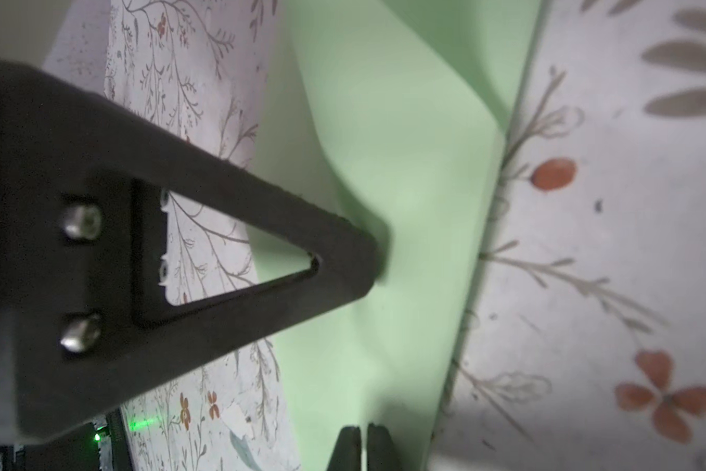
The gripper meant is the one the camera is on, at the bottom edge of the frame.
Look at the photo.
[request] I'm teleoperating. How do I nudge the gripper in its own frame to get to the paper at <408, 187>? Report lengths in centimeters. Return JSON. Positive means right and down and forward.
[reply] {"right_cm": 1.2, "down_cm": -6.1, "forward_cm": 2.2}
